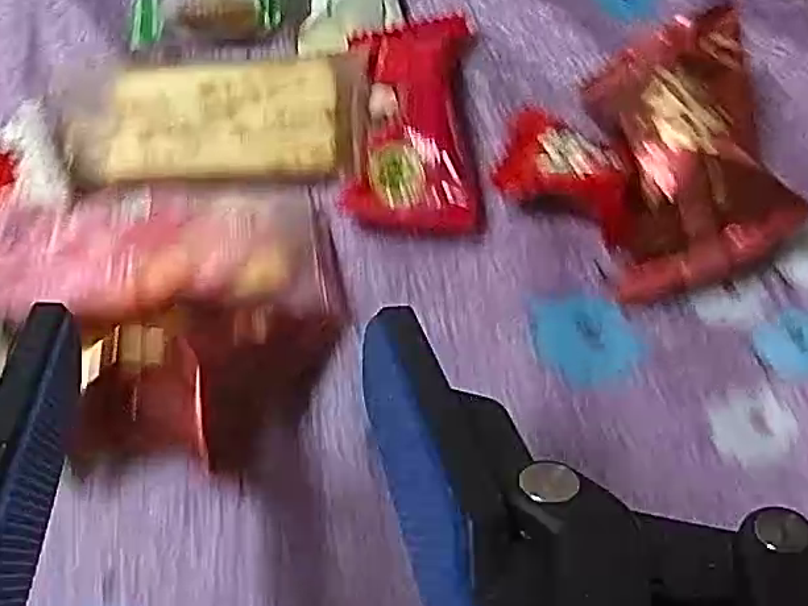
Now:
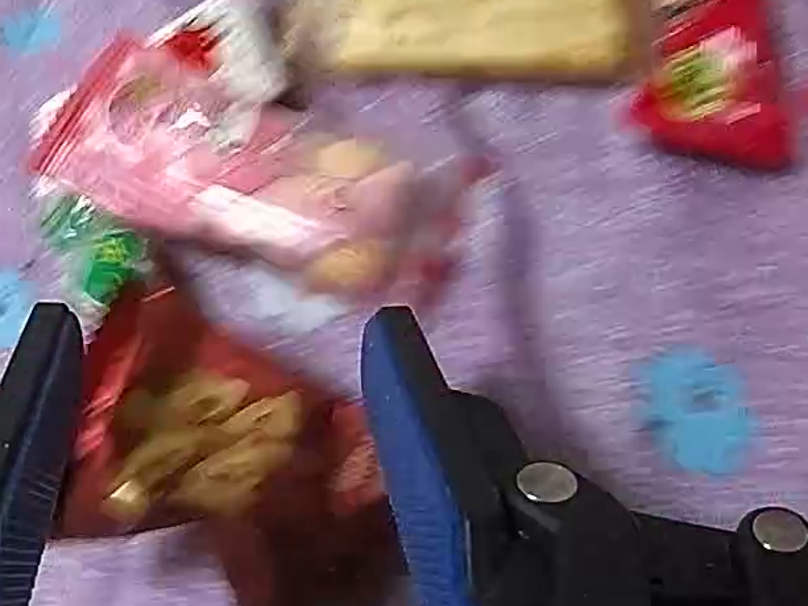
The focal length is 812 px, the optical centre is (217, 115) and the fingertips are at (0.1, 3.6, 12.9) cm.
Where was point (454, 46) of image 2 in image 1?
[198, 158]
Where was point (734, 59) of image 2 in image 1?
[429, 153]
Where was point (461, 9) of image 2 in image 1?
[204, 127]
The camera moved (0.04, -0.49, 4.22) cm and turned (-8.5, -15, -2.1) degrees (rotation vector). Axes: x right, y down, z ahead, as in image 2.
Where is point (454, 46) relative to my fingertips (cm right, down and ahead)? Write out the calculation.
Match in image 1: (198, 158)
Lens distortion: too large to triangulate
Depth by eye ≈ 16.9 cm
Right of the camera ≈ 5.1 cm
Down from the camera ≈ -1.5 cm
Offset = (right, down, depth) − fingertips = (5.1, -1.5, 16.9) − (0.1, 3.6, 12.9) = (5.0, -5.1, 4.0) cm
Between the fingers? no
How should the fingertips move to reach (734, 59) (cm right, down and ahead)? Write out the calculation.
Match in image 1: (429, 153)
Lens distortion: too large to triangulate
Depth by eye ≈ 13.6 cm
Right of the camera ≈ 10.2 cm
Down from the camera ≈ -1.1 cm
Offset = (right, down, depth) − fingertips = (10.2, -1.1, 13.6) − (0.1, 3.6, 12.9) = (10.1, -4.7, 0.7) cm
Between the fingers? no
